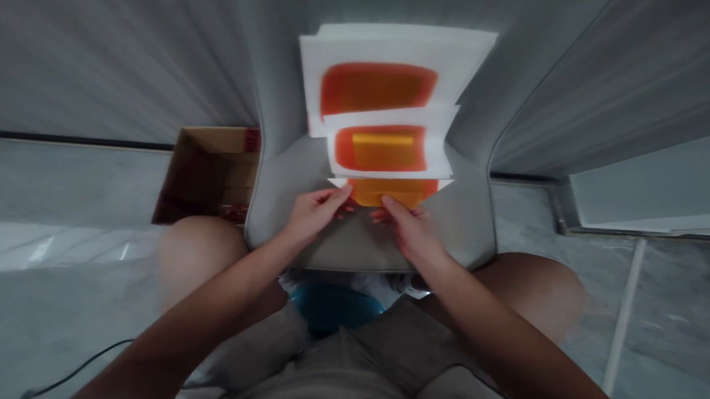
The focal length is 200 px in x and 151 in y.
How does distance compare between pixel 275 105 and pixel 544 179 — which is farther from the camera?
pixel 544 179

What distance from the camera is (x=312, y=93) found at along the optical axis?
332 mm

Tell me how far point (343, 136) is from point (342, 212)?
20.0 cm

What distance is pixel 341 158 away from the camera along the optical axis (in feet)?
1.299

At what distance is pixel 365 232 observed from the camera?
1.158 feet

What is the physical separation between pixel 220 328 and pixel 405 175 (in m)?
0.414

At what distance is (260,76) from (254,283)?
38.6 cm

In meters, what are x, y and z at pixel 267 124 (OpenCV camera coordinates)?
(-0.154, -0.176, 0.351)

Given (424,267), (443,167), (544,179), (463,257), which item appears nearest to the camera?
(424,267)

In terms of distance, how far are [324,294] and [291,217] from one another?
53.0 cm

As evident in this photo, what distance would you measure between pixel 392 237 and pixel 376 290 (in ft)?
1.777

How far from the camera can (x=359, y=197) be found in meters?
0.305

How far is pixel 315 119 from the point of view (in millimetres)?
385

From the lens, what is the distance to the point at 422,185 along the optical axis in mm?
309

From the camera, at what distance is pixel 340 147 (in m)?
0.403

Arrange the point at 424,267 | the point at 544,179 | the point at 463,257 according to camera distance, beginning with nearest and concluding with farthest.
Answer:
1. the point at 424,267
2. the point at 463,257
3. the point at 544,179

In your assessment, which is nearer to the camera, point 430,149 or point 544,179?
point 430,149

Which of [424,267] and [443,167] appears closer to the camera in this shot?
[424,267]

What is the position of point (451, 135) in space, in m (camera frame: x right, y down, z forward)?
(0.184, -0.163, 0.417)

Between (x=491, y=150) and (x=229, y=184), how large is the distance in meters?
0.894

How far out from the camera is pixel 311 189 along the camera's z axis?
1.245ft

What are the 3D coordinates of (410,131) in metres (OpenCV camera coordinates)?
(0.107, -0.174, 0.415)

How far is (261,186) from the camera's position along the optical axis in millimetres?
372
